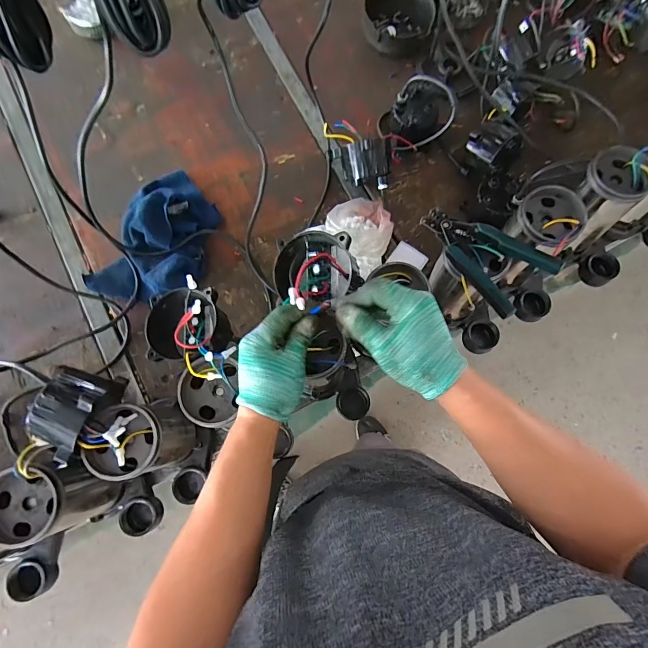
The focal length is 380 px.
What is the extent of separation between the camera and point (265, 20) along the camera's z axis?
82.6 cm

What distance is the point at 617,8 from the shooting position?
72.2 centimetres

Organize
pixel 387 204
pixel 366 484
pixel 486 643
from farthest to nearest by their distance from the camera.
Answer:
pixel 387 204 → pixel 366 484 → pixel 486 643

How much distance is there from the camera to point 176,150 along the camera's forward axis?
75.5 cm

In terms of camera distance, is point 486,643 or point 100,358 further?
point 100,358

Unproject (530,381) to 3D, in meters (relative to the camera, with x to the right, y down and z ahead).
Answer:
(0.788, 0.222, 1.392)

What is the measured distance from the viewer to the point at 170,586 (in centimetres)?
30.4

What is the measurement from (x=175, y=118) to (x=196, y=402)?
0.600 meters

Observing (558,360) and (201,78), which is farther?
(558,360)

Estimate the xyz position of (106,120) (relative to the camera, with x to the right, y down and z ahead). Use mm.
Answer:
(-420, -390, 771)

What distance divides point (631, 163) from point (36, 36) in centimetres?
74.9

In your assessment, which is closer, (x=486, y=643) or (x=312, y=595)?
(x=486, y=643)

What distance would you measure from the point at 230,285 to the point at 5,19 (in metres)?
0.405

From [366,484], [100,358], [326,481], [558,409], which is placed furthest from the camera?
[558,409]

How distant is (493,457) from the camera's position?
1.167ft

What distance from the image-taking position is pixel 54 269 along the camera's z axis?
694 mm

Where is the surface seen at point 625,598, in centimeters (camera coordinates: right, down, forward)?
(17.0, 15.4, 19.6)

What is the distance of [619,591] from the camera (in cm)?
20.5

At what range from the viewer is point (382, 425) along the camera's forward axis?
1.357 meters

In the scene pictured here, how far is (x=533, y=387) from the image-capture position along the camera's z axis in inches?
54.73

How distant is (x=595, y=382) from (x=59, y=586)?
2047 mm

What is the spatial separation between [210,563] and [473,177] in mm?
746

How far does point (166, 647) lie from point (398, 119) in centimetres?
79.8
